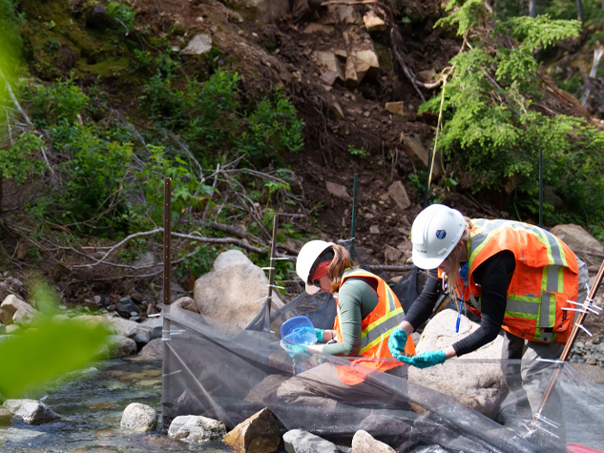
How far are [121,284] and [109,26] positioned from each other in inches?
232

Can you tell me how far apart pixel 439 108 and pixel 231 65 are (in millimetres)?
3769

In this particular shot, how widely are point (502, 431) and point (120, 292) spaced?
225 inches

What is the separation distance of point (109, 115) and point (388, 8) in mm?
6453

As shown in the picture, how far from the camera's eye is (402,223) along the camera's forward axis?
12731mm

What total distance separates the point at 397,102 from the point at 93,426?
425 inches

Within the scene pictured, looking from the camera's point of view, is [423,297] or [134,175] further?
[134,175]

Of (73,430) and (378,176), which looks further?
(378,176)

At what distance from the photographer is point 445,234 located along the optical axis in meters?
4.27

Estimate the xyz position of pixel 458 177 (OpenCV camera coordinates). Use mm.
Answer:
(2660, -826, 13624)

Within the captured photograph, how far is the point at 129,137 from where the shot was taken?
11.1m

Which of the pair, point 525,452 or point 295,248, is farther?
point 295,248

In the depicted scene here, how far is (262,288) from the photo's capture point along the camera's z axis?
27.9 ft

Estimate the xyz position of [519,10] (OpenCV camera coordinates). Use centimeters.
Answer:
(795, -796, 2988)

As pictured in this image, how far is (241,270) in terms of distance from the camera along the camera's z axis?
872cm

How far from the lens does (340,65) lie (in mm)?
14715

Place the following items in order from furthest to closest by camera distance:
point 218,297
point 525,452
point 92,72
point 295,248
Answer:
1. point 92,72
2. point 295,248
3. point 218,297
4. point 525,452

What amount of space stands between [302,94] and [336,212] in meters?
2.37

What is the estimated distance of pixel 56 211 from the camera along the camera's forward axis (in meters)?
9.10

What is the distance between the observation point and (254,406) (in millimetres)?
4905

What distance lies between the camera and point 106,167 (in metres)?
9.41

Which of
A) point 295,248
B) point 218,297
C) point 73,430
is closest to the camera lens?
point 73,430

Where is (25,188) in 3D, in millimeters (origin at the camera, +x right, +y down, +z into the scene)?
(-2775, -390, 7380)
